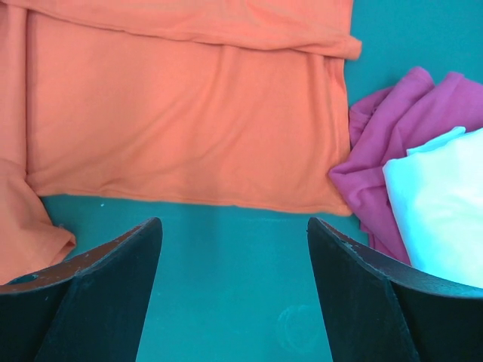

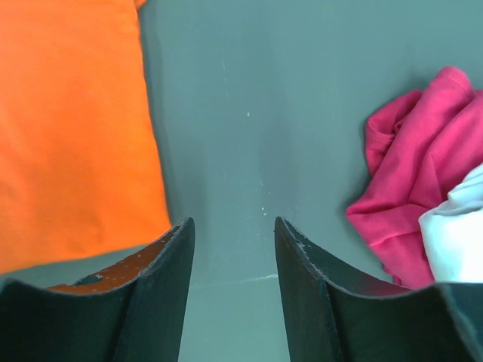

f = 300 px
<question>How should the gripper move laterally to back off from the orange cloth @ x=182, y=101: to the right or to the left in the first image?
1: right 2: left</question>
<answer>1</answer>
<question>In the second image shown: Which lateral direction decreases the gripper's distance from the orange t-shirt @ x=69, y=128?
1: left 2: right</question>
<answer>1</answer>
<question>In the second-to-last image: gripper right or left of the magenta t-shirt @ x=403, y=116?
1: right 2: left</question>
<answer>2</answer>
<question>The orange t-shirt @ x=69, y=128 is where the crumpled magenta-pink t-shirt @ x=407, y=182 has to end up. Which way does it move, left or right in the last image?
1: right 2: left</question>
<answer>2</answer>
